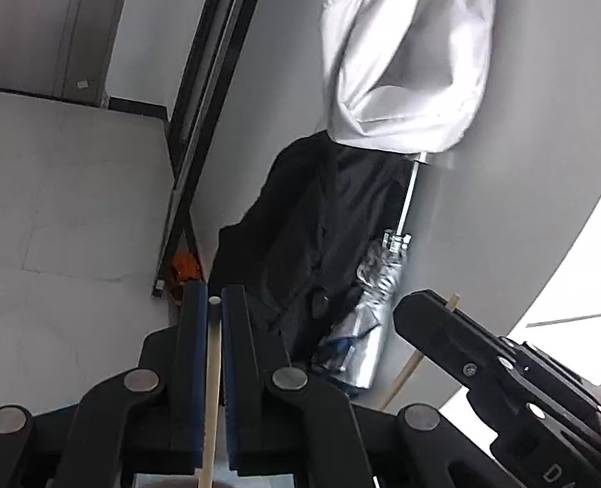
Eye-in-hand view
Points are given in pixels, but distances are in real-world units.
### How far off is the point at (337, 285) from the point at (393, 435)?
About 44.6 cm.

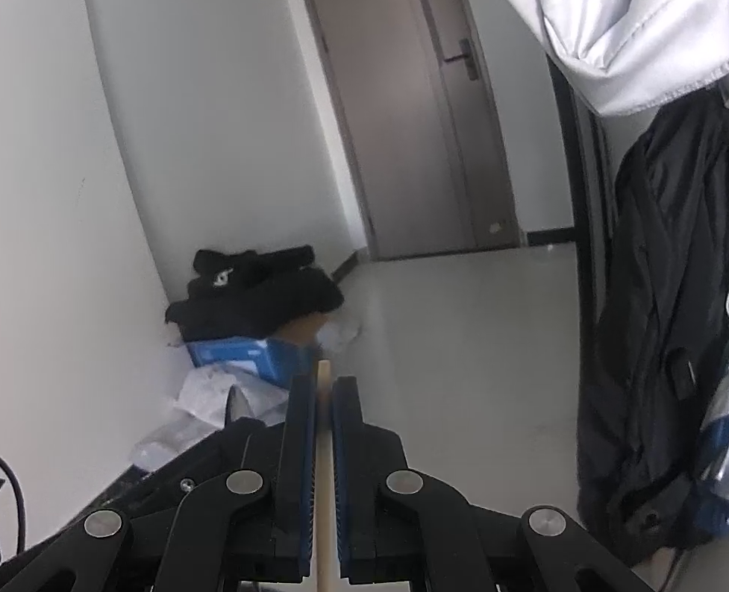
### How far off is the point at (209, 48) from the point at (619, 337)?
About 174.7 cm.

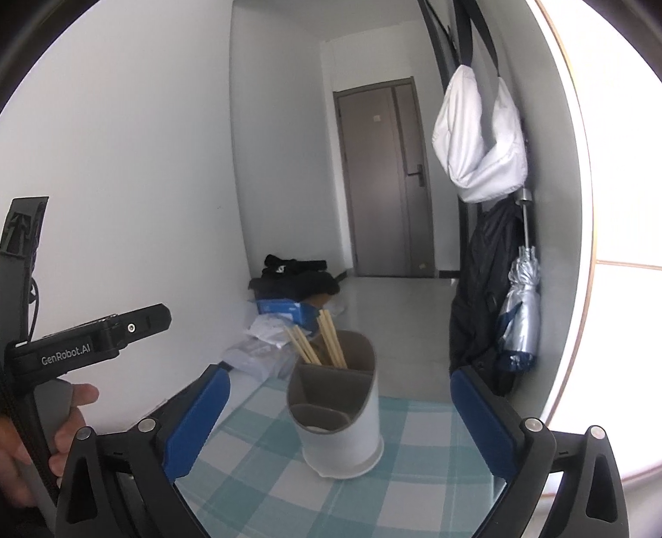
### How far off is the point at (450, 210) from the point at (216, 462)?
About 244.1 cm.

